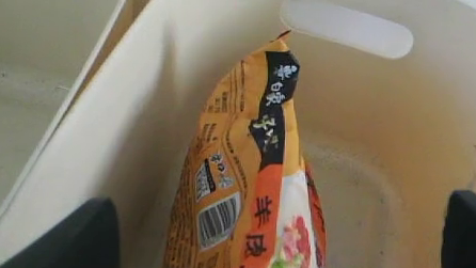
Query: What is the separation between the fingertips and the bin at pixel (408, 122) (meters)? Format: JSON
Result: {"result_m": 0.225}
